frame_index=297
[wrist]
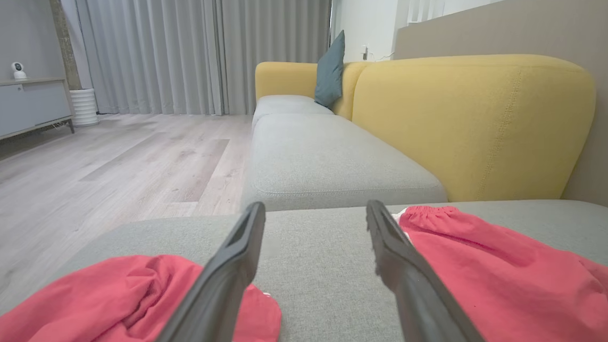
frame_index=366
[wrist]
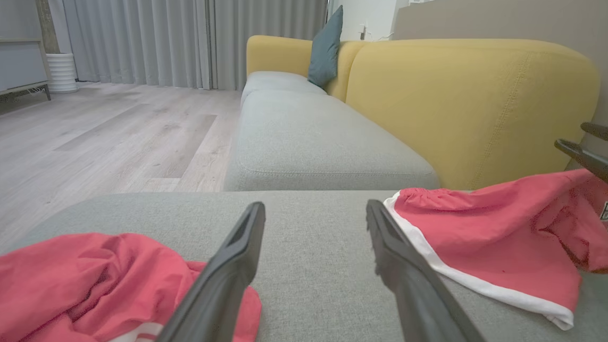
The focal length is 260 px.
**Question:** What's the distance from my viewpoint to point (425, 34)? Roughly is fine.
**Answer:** About 136 centimetres.

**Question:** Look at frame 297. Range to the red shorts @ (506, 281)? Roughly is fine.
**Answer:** About 23 centimetres.

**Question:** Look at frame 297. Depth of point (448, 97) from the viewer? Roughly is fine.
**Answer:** About 76 centimetres.

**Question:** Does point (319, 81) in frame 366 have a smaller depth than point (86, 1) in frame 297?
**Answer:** Yes.

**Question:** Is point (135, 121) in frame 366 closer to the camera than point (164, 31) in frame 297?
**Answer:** Yes.

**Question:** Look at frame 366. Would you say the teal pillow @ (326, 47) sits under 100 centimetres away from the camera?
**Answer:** No.

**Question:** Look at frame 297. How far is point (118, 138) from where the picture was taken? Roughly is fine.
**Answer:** About 232 centimetres.

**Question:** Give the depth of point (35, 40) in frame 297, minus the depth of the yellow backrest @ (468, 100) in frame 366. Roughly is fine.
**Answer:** 178 centimetres.

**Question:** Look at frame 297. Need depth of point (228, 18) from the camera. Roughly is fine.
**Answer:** About 326 centimetres.

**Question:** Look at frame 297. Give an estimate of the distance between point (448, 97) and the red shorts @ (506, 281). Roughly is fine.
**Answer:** About 66 centimetres.

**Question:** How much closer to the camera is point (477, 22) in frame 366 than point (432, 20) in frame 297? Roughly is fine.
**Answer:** 32 centimetres.

